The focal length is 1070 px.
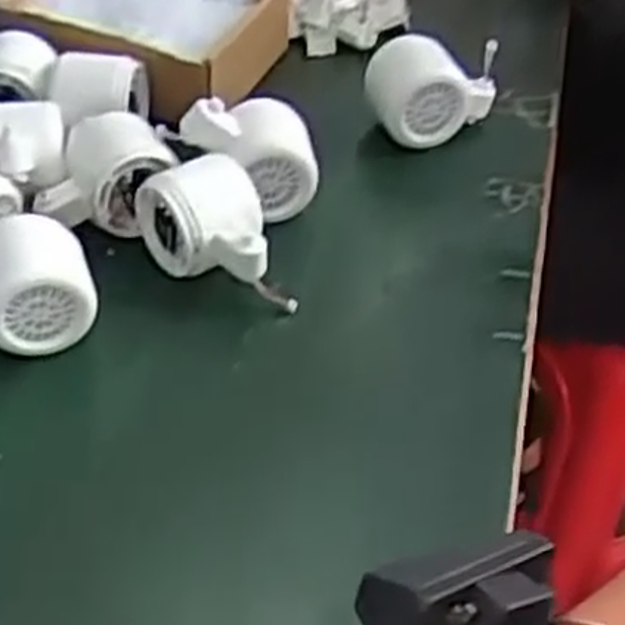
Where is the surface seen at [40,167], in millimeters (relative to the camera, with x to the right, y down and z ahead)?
(-156, -82, 621)

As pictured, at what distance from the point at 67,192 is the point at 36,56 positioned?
129 mm

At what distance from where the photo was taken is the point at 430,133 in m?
0.74

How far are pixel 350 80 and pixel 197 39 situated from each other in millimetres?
122

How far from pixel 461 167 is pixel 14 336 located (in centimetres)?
34.5

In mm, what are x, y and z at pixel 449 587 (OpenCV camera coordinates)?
(45, 89, 342)

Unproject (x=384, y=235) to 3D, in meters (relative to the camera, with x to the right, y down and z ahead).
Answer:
(0.045, -0.047, 0.671)

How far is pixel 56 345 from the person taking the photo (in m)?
0.56

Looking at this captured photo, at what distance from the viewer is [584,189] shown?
942 mm

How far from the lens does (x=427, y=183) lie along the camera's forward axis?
0.73 meters

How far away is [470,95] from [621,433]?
1.855 ft

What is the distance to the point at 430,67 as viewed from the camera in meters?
0.72

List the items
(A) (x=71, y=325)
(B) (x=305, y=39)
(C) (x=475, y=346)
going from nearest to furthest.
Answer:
1. (A) (x=71, y=325)
2. (C) (x=475, y=346)
3. (B) (x=305, y=39)

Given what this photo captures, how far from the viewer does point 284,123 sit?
65.3 cm

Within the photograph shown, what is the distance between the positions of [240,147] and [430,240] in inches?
5.31

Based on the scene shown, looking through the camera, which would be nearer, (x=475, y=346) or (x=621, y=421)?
(x=475, y=346)

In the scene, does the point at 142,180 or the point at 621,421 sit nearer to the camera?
the point at 142,180

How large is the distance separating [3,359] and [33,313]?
0.03 m

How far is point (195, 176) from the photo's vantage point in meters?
0.61

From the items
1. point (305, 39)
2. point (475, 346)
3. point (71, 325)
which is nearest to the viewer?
point (71, 325)

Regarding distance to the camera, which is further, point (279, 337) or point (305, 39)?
point (305, 39)

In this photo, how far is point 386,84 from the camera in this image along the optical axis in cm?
73.5

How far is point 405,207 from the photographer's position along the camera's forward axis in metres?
0.70
